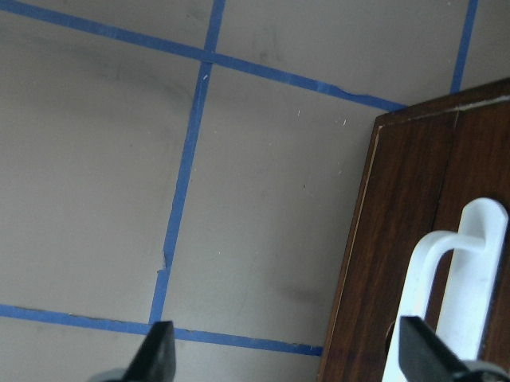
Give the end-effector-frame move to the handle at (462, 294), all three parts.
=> 9.4 centimetres right, 0.3 centimetres up and 2.9 centimetres forward
